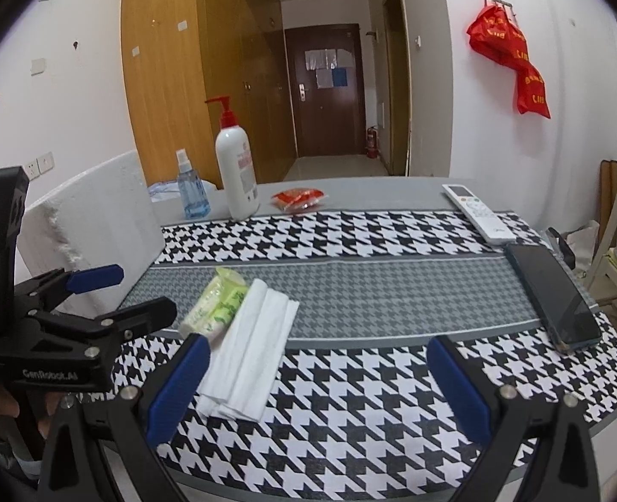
Which of the two, pixel (175, 234) or pixel (108, 352), is further from the camera?
A: pixel (175, 234)
B: pixel (108, 352)
A: pixel (175, 234)
Which of the two, pixel (275, 57) or pixel (191, 279), is further from the camera?
A: pixel (191, 279)
B: pixel (275, 57)
B: pixel (275, 57)
Which of the two, pixel (238, 438) or pixel (260, 163), is further from the camera?
A: pixel (238, 438)
B: pixel (260, 163)
B: pixel (260, 163)
depth of pixel (335, 456)
A: 8.9 inches
B: 4.8 inches
B: 4.8 inches
Let me check the distance from pixel (191, 279) to pixel (238, 438).
A: 16.3 inches
B: 4.0 inches
C: 8.0 inches
D: 2.0 inches
C: 8.0 inches
distance pixel (275, 57) and pixel (108, 352)
A: 391.9 inches
B: 227.5 inches
C: 76.6 inches
D: 132.0 inches
D: 132.0 inches
How far is pixel (335, 456) away from pixel (260, 163)?
A: 159.0 inches
B: 27.0 inches
C: 48.7 inches
D: 88.0 inches
D: 88.0 inches
